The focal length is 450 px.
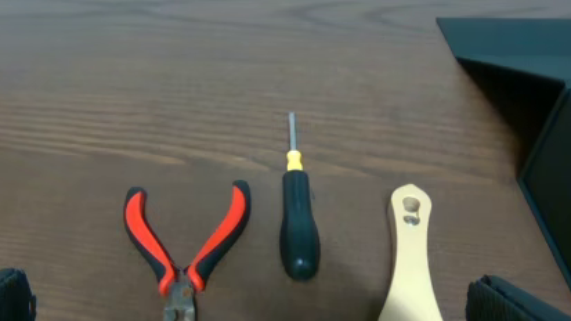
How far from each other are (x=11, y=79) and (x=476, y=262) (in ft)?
1.415

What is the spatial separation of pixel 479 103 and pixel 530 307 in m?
0.347

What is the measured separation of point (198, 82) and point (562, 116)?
0.287 m

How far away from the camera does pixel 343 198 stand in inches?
12.46

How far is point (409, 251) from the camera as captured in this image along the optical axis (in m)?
0.269

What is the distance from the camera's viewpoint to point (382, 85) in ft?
1.360

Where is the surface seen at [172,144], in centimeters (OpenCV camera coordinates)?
(-9.1, -1.3, 35.3)

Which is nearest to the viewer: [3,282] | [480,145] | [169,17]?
[3,282]

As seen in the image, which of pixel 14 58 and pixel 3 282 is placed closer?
pixel 3 282

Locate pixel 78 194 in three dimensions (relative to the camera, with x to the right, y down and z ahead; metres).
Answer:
(-0.150, 0.024, 0.314)

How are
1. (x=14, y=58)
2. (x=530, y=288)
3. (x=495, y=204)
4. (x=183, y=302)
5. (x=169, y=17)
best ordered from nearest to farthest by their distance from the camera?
(x=183, y=302) < (x=530, y=288) < (x=495, y=204) < (x=14, y=58) < (x=169, y=17)

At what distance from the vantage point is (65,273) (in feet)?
0.881

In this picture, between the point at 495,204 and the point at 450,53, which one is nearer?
the point at 495,204

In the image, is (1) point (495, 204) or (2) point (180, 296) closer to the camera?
(2) point (180, 296)

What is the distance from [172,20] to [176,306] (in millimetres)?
365

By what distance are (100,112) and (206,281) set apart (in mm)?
199

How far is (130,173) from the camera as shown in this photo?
1.081ft

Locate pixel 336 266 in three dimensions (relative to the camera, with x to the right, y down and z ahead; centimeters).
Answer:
(3.0, 6.3, 27.7)

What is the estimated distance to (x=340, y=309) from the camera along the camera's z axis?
0.257 meters

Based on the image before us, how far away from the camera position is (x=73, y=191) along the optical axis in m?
0.316

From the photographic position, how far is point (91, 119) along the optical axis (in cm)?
37.5

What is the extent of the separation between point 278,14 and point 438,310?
1.227 feet

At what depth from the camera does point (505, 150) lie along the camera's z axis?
13.94 inches
